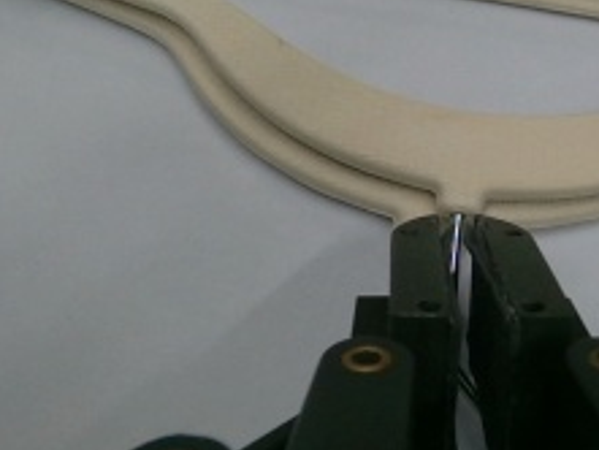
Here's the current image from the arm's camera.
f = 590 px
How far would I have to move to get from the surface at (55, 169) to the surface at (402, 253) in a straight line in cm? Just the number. 8.2
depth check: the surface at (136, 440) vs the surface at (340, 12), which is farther surface at (340, 12)
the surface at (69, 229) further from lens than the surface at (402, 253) Yes
